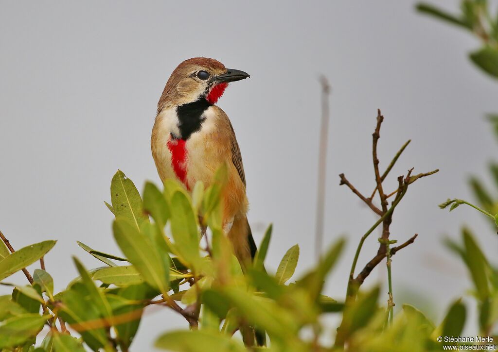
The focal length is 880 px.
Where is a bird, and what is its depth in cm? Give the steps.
Position in the image: (203, 142)
Opposite edges: (180, 64), (243, 267)
Span in the image = √((243 − 180)² + (267 − 64)²) = 213 px
Real span ≈ 12.8 cm
Depth = focal length × real span ÷ span in the image = 880 × 12.8 ÷ 213 = 52.9 cm
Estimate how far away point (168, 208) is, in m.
0.288
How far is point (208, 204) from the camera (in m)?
0.291
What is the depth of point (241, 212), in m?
0.542
